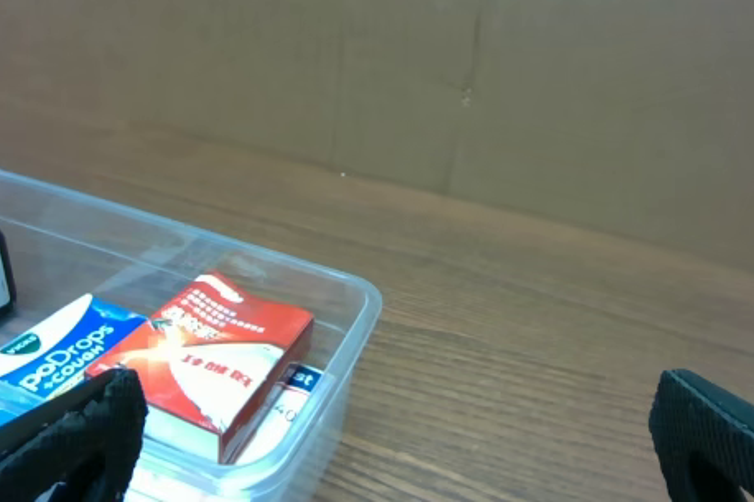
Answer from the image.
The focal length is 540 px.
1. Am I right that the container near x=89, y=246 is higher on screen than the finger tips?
yes
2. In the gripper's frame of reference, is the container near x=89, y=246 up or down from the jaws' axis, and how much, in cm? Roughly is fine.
9 centimetres down
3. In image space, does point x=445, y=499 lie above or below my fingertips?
below
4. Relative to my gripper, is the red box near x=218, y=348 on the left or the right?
left
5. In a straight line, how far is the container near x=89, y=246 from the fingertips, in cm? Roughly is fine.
31 centimetres
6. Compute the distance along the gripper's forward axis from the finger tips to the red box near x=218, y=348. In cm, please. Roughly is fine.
13 centimetres
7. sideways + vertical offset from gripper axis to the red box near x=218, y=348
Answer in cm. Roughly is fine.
8 centimetres left, 10 centimetres down
